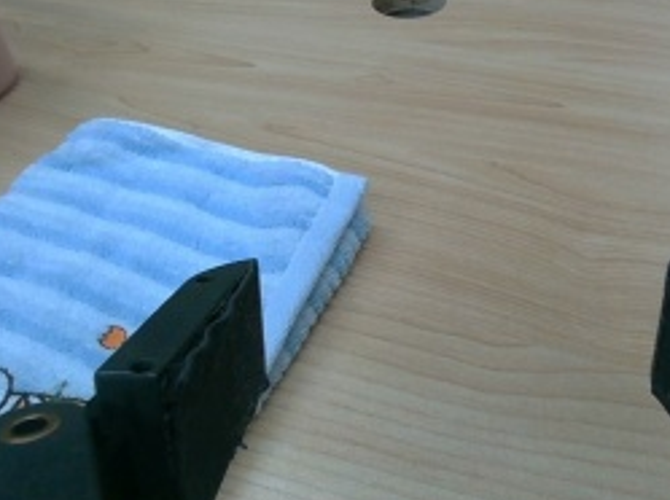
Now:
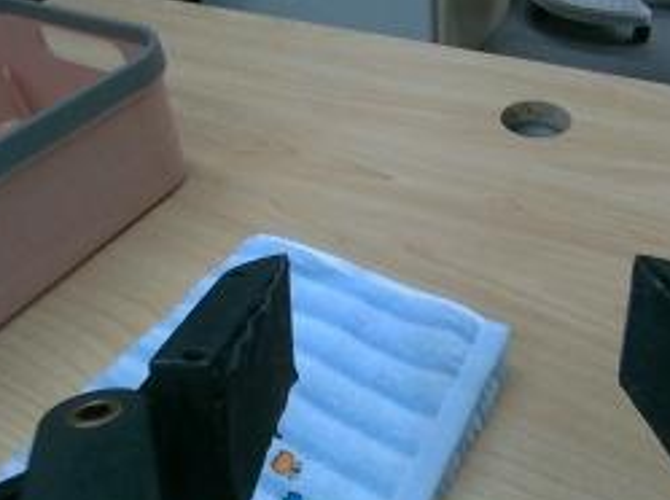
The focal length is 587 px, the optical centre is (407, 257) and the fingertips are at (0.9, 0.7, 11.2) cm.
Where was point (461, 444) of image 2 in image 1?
[314, 297]
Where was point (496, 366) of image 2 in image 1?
[353, 218]
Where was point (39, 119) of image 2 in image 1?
out of view
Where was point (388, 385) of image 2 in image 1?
[236, 251]
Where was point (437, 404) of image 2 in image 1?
[286, 259]
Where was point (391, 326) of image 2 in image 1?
[240, 193]
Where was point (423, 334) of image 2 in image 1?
[273, 195]
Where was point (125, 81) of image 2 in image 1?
out of view
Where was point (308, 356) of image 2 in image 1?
[145, 230]
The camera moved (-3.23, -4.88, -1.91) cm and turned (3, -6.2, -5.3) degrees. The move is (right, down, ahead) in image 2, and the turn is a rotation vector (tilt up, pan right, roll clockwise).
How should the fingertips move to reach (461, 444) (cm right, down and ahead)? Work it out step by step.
Same point in image 1: (314, 297)
Lens distortion: small
Corrected for the turn = (314, 297) rotated by (-3, 6.2, 5.3) degrees = (373, 322)
Parallax in y = 322 - 444 = -122 px
Pixels from centre = 322 - 257 = 65 px
Depth = (focal length * move down - pixels from centre * move ahead) / parallax = (587 * (-4.88) - 65 * (-1.91)) / (-122) = (-2864.56 - (-124.15)) / (-122) = -2740.41 / (-122) = 22.5 cm
Right of the camera = (x - centre x) * depth / focal length = (461 - 407) * 22.5 / 587 = 2.1 cm
Down from the camera = (y - centre y) * depth / focal length = (444 - 257) * 22.5 / 587 = 7.2 cm
Offset = (right, down, depth) - fingertips = (2.1, 7.2, 22.5) - (0.9, 0.7, 11.2) = (1.2, 6.5, 11.3) cm
Between the fingers? no
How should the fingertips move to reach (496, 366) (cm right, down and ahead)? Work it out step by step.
Same point in image 1: (353, 218)
Lens distortion: small
Corrected for the turn = (353, 218) rotated by (-3, 6.2, 5.3) degrees = (419, 247)
Parallax in y = 247 - 366 = -119 px
Pixels from centre = 247 - 257 = -10 px
Depth = (focal length * move down - pixels from centre * move ahead) / parallax = (587 * (-4.88) - (-10) * (-1.91)) / (-119) = (-2864.56 - 19.1) / (-119) = -2883.66 / (-119) = 24.2 cm
Right of the camera = (x - centre x) * depth / focal length = (496 - 407) * 24.2 / 587 = 3.7 cm
Down from the camera = (y - centre y) * depth / focal length = (366 - 257) * 24.2 / 587 = 4.5 cm
Offset = (right, down, depth) - fingertips = (3.7, 4.5, 24.2) - (0.9, 0.7, 11.2) = (2.8, 3.8, 13.0) cm
Between the fingers? no
